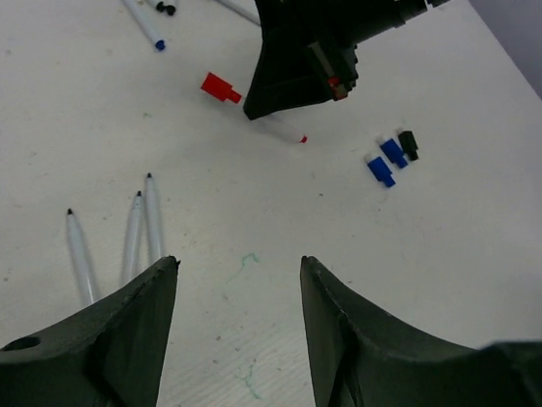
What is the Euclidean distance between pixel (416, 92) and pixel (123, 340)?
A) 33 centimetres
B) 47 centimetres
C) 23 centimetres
B)

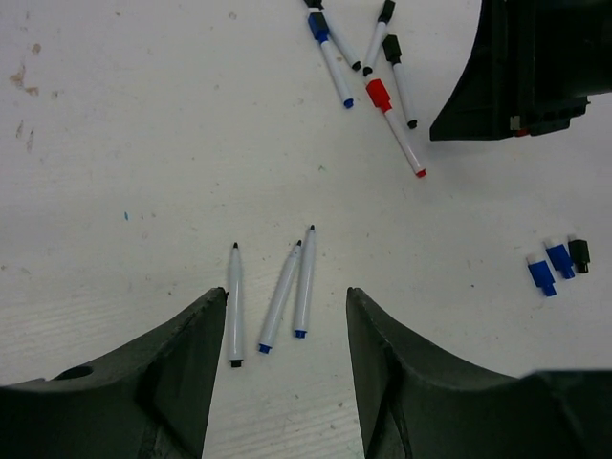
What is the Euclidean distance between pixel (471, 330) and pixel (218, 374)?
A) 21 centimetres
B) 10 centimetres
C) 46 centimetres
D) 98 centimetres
A)

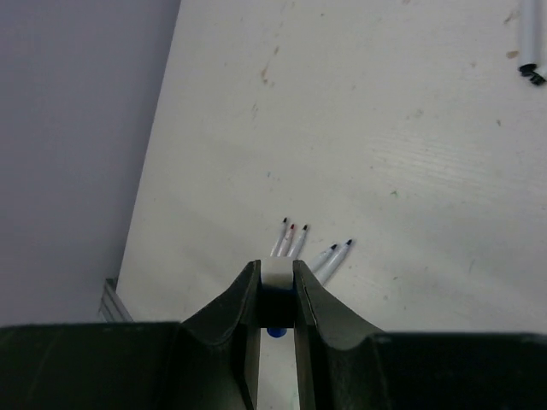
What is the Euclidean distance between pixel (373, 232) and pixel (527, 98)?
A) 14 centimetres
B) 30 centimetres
A)

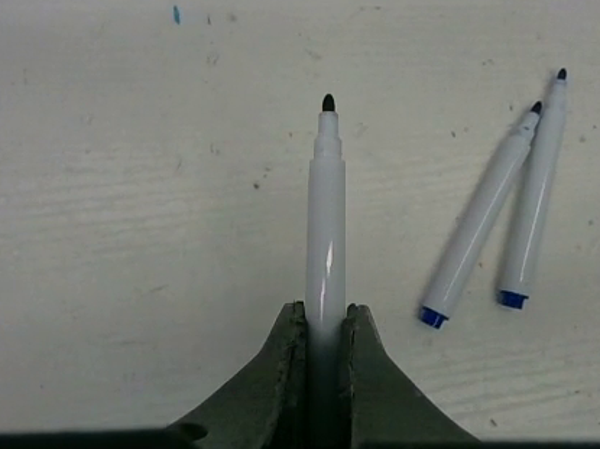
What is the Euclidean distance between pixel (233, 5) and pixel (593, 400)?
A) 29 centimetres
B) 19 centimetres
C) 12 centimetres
B)

